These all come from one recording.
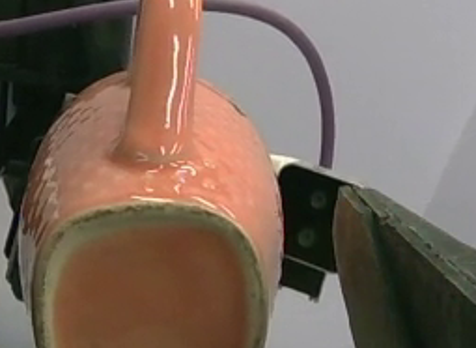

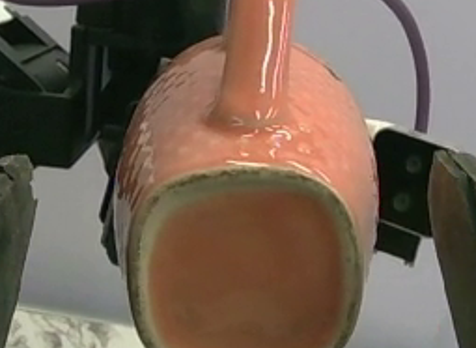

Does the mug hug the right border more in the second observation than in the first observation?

Yes.

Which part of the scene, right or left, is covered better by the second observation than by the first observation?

Left.

